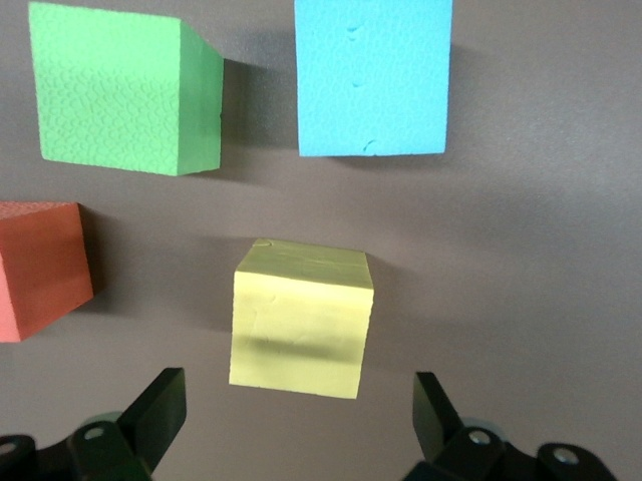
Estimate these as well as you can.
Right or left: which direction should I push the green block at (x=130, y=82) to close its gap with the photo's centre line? right
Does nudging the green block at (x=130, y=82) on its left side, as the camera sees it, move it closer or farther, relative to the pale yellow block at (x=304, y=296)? closer
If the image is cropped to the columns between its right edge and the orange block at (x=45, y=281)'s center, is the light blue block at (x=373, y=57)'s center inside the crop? yes
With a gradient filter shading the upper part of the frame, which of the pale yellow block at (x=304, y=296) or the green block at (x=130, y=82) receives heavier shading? the green block
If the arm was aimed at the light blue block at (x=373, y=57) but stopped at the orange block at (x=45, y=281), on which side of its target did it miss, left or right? left
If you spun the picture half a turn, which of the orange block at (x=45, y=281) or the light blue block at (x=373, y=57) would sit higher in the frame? the orange block
